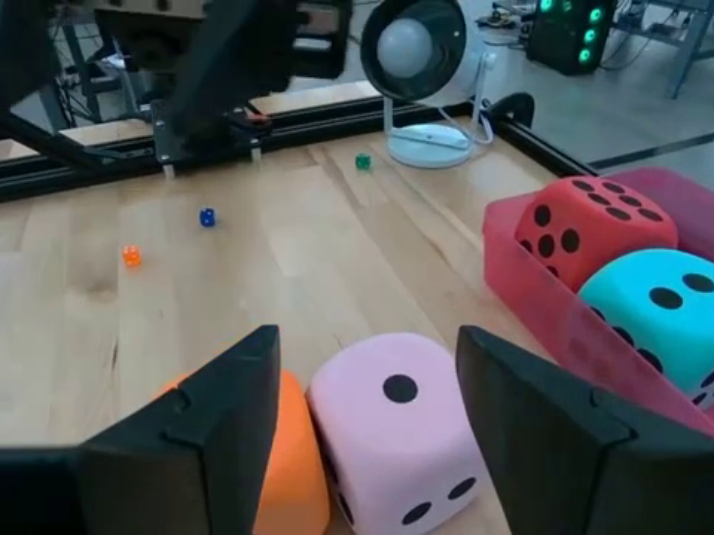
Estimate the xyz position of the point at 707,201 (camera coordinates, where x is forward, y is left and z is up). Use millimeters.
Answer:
(410, -287, 55)

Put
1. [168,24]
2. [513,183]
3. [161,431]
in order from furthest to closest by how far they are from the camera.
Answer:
[513,183]
[168,24]
[161,431]

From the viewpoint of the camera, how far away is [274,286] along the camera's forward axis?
0.416m

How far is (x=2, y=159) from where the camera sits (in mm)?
583

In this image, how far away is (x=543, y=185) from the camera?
543 millimetres

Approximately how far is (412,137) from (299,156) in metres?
0.142

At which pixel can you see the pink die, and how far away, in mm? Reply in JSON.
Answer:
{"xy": [399, 431], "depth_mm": 221}

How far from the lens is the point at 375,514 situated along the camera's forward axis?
22.3 centimetres

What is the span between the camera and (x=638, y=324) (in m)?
0.269

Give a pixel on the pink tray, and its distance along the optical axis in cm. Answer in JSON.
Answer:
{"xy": [525, 290], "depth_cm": 35.8}

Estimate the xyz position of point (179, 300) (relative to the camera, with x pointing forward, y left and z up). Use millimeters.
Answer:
(401, 151, -28)

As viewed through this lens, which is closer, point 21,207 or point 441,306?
point 441,306

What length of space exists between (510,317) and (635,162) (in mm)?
2354

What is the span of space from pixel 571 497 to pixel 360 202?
46.1 centimetres

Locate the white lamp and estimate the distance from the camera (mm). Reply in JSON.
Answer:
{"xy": [414, 45], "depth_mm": 490}

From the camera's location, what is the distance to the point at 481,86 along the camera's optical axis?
0.539 metres

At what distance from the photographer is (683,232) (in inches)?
17.03

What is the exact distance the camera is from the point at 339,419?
23.0 centimetres

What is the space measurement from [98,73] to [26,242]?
2916 millimetres

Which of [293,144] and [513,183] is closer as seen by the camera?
[513,183]
